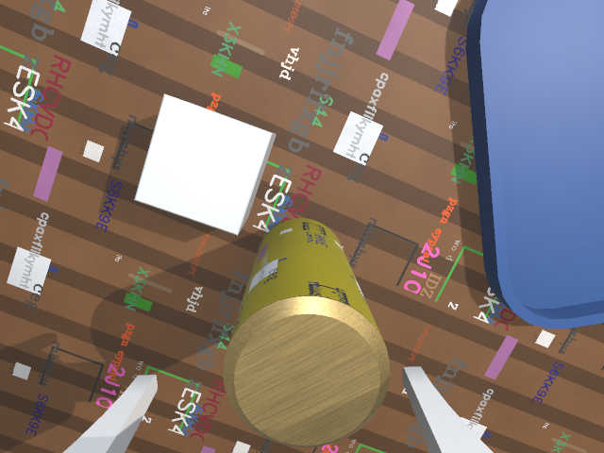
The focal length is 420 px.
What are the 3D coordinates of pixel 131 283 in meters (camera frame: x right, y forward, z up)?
(-0.106, 0.260, -0.036)

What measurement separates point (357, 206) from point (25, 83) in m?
0.202

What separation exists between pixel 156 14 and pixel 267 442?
0.276 metres

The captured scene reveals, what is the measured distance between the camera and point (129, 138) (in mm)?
242

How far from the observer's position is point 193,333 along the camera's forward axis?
268 mm

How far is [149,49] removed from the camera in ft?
0.762

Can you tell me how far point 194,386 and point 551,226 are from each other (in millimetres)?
248

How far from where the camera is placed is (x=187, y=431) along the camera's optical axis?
0.283 metres

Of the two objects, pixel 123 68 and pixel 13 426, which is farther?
pixel 13 426

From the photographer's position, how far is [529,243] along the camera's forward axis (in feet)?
0.843

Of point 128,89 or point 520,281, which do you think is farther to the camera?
point 520,281

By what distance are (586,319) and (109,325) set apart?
11.63 inches

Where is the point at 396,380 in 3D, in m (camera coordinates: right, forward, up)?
(0.063, 0.278, -0.103)

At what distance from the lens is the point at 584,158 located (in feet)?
0.809

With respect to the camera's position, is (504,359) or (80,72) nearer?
(80,72)

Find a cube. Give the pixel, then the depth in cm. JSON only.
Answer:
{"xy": [204, 165], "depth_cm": 19.5}

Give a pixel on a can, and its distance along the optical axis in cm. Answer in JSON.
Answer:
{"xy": [305, 343], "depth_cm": 12.5}

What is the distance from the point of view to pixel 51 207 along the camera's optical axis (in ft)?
0.818

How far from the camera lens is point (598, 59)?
0.235m
